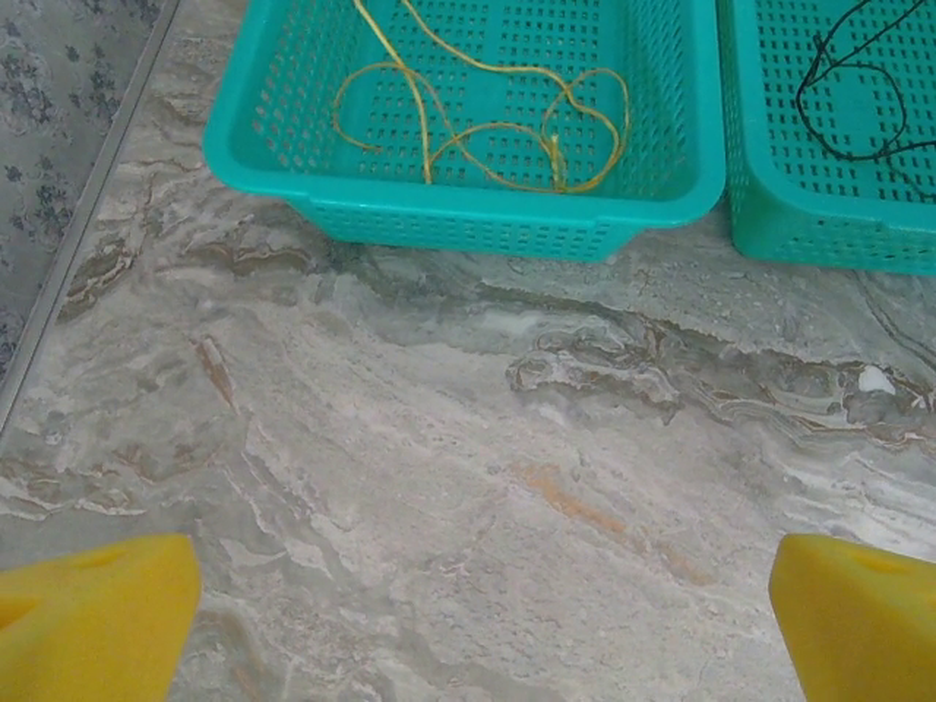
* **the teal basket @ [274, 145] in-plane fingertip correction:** Left: 12.1 centimeters; up: 3.7 centimeters
